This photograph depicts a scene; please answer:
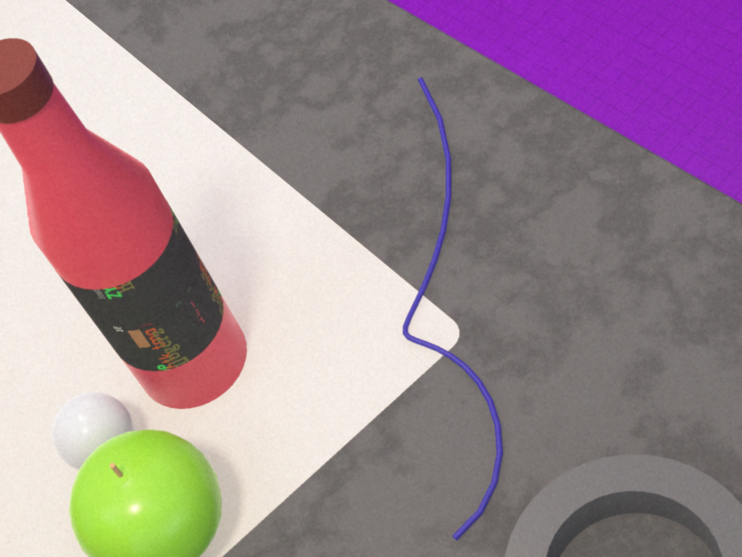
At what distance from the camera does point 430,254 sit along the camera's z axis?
2.414ft

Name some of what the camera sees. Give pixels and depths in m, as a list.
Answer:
- ball (88, 426): 0.677 m

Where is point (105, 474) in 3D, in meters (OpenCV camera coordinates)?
(-0.120, 0.089, 0.629)

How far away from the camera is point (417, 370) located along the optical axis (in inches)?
27.48

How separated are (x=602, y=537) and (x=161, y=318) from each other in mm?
227

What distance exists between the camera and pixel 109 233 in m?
0.599

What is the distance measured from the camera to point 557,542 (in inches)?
24.29

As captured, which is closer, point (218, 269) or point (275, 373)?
point (275, 373)

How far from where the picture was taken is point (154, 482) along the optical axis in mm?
624

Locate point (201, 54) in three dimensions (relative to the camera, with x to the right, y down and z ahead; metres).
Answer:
(-0.104, -0.138, 0.858)

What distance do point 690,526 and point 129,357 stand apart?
0.907ft

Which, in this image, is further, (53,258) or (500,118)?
(500,118)

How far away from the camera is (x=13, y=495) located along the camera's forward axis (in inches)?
28.00

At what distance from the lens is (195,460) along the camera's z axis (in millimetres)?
641

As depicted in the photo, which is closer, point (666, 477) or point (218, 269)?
point (666, 477)

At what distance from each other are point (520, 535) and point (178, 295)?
19.2 centimetres

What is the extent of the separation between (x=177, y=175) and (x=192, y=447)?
0.211 meters

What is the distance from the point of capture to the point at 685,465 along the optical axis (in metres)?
0.613
